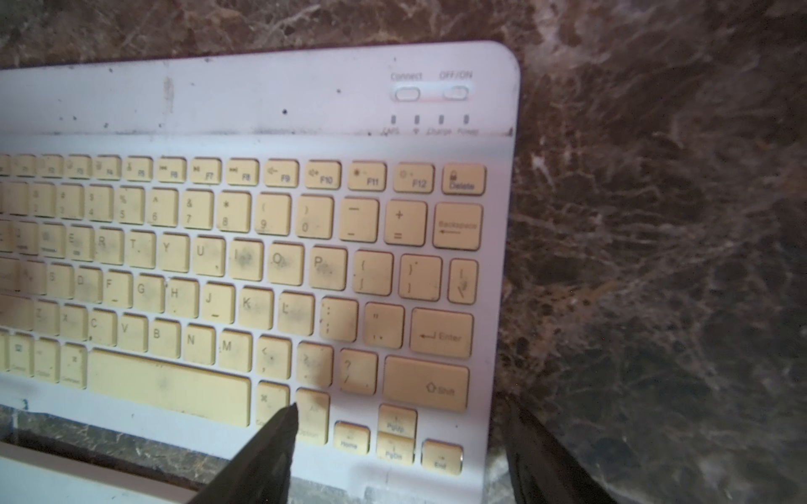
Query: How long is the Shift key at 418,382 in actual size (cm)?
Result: Roughly 3 centimeters.
